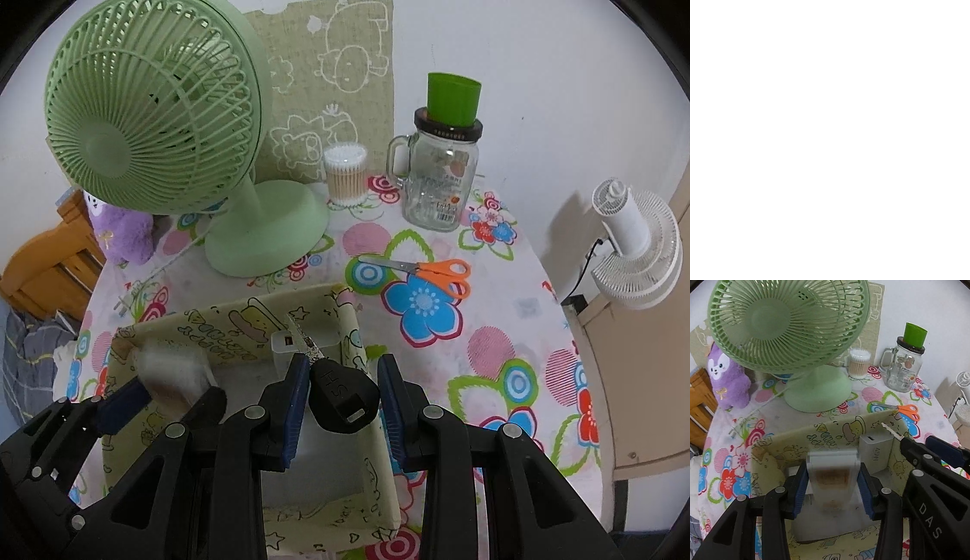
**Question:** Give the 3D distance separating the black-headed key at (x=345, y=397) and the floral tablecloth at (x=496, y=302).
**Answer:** Roughly 22.2 centimetres.

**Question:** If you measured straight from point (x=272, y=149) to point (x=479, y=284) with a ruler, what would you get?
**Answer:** Roughly 33.4 centimetres.

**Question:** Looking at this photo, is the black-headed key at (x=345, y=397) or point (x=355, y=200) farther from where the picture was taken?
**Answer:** Point (x=355, y=200).

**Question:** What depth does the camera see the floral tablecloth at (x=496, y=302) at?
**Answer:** Roughly 25.2 centimetres.

